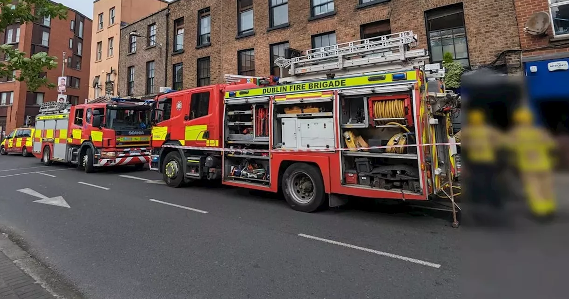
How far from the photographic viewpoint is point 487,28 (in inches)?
385

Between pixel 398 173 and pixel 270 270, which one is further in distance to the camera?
pixel 398 173

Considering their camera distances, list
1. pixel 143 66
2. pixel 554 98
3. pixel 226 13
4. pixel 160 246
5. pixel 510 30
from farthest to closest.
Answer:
pixel 143 66, pixel 226 13, pixel 510 30, pixel 160 246, pixel 554 98

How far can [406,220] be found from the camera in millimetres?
5329

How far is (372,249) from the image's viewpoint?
403 cm

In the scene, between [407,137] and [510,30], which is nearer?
[407,137]

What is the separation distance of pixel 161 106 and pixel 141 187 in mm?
2610

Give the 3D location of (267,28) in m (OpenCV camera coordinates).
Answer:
(-0.92, -6.35, 15.09)

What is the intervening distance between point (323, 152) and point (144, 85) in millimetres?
19479

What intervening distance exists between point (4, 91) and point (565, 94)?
4905 centimetres

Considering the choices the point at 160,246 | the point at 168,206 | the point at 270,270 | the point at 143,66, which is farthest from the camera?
the point at 143,66

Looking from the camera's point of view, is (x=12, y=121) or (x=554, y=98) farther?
(x=12, y=121)

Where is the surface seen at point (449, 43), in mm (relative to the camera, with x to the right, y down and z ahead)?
(6041, -3900, 10593)

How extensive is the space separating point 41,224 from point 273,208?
176 inches

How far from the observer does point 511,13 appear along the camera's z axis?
30.8 feet

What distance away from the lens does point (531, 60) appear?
889cm

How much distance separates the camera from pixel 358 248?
4046mm

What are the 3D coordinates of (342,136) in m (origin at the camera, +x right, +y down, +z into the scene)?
(1.11, -0.24, 5.53)

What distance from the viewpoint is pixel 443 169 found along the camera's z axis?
541cm

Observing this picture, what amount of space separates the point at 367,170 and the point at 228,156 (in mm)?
3641

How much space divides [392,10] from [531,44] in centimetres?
477

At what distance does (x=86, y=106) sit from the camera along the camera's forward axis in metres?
12.4

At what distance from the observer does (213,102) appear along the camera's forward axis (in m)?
7.65
